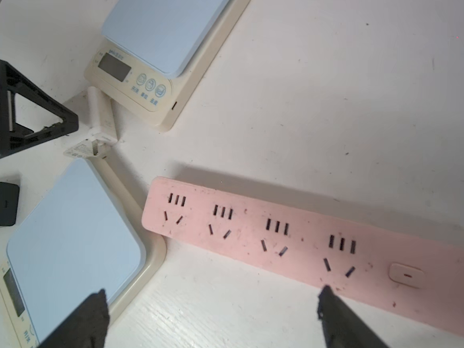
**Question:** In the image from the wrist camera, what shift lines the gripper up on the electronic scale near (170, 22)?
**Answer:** 4.1 centimetres left, then 8.1 centimetres up.

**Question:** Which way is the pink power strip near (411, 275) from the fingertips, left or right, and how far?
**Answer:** 11.8 centimetres right.

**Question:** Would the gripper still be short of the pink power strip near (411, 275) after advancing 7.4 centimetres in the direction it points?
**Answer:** No.

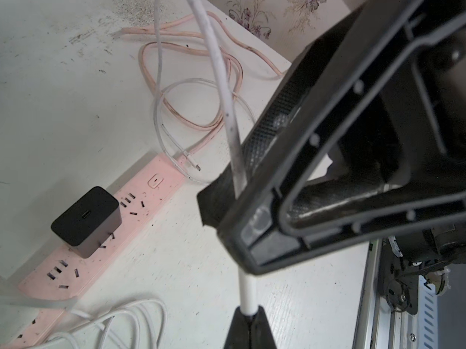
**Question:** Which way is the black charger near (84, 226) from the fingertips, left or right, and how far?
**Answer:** 13.9 centimetres left.

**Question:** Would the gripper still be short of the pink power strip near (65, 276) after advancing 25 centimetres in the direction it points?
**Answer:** No.

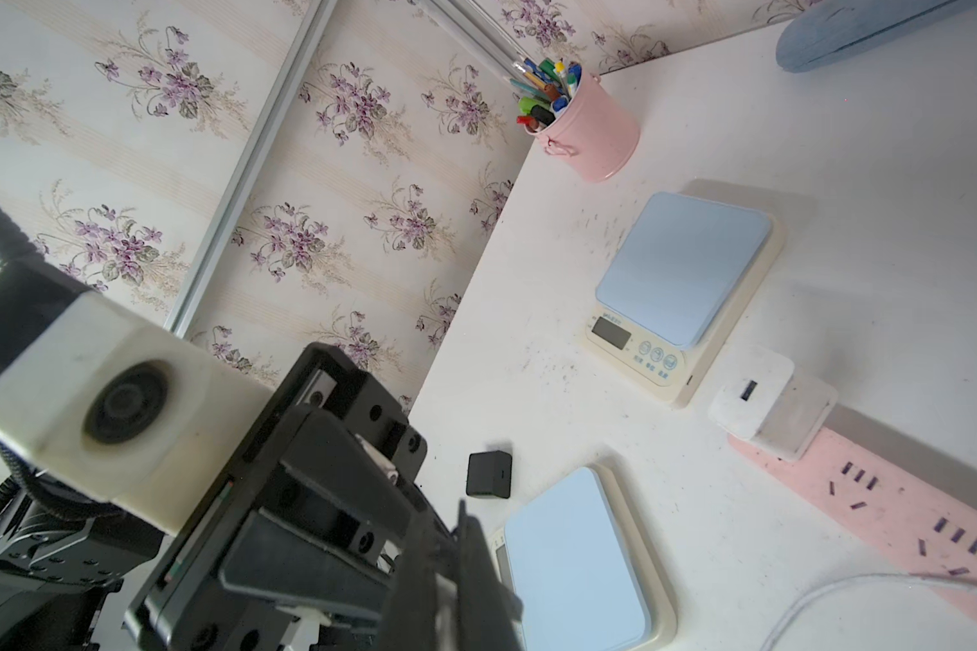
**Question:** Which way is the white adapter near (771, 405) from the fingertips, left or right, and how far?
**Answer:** 19.3 centimetres right.

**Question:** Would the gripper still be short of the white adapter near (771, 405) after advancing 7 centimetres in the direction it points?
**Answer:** Yes.

